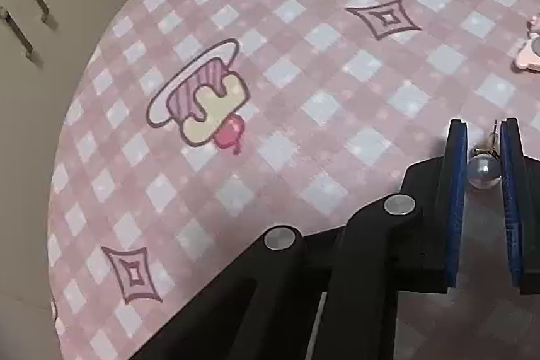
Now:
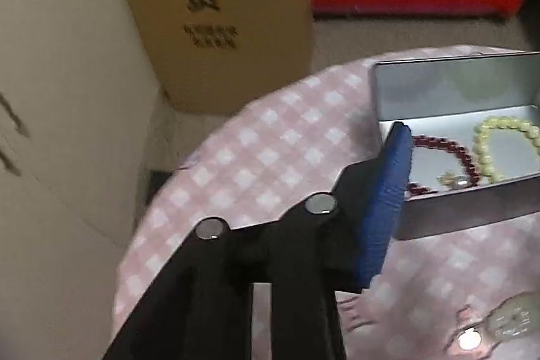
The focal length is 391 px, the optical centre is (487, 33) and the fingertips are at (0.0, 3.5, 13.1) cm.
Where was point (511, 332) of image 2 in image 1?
out of view
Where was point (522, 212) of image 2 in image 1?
out of view
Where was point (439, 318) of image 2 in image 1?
[502, 27]
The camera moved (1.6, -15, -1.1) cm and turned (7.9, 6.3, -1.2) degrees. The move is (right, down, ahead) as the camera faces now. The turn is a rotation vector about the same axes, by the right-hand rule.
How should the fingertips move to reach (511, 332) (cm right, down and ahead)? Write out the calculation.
Match in image 1: out of view, so can't triangulate
Depth ~ 18.8 cm
Right of the camera ~ 1.5 cm
Down from the camera ~ 18.4 cm
Offset = (right, down, depth) - fingertips = (1.5, 18.4, 18.8) - (0.0, 3.5, 13.1) = (1.5, 14.9, 5.7) cm
Between the fingers? no
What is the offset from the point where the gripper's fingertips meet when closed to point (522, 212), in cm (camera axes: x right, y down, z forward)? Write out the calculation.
Match in image 1: out of view, so can't triangulate
Depth ~ 24.8 cm
Right of the camera ~ 2.4 cm
Down from the camera ~ 12.3 cm
Offset = (right, down, depth) - fingertips = (2.4, 12.3, 24.8) - (0.0, 3.5, 13.1) = (2.4, 8.8, 11.7) cm
Between the fingers? no
